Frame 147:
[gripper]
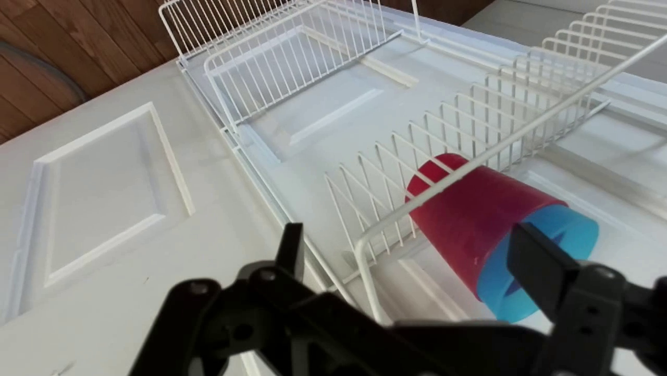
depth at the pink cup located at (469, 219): 8.5 inches.
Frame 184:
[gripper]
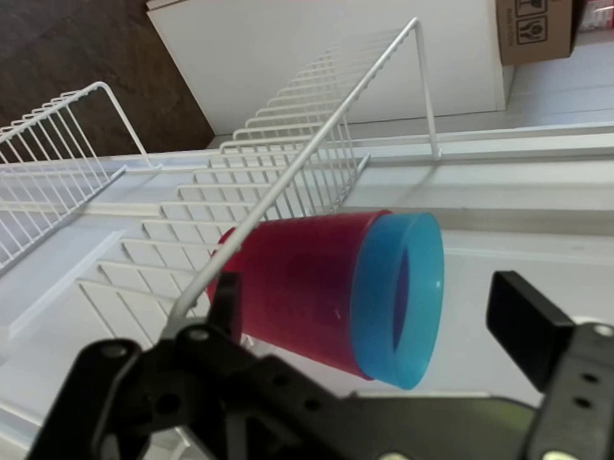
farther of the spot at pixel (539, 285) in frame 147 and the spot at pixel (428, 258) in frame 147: The spot at pixel (428, 258) in frame 147.
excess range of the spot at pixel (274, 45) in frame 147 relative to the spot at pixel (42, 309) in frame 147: 12.5 inches.
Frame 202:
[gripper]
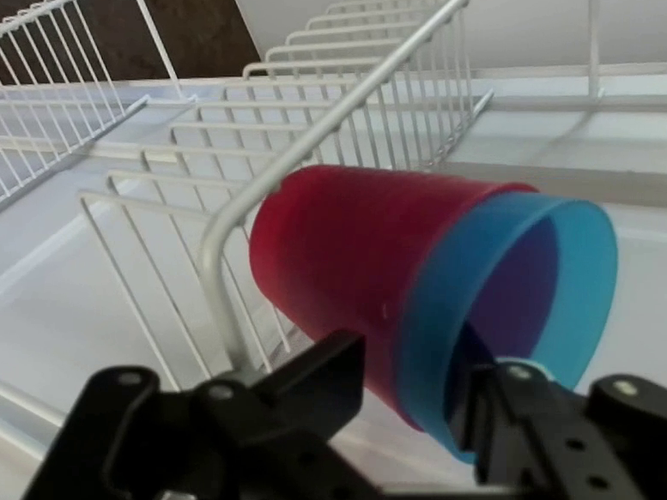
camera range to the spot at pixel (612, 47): 35.9 inches.
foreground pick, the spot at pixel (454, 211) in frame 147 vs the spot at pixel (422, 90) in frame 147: The spot at pixel (454, 211) in frame 147.
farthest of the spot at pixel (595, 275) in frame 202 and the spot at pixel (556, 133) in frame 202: The spot at pixel (556, 133) in frame 202.
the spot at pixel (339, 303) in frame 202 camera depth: 7.2 inches.
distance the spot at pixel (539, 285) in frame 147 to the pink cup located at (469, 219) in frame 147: 3.2 inches.
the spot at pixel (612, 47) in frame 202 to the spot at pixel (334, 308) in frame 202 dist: 34.3 inches.
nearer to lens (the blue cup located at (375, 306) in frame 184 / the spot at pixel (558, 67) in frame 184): The blue cup located at (375, 306) in frame 184.
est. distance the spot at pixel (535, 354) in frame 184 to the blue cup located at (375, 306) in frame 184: 2.3 inches.
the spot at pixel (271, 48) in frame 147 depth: 27.8 inches.
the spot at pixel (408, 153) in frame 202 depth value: 14.6 inches.
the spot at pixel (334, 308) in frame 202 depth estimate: 7.3 inches.
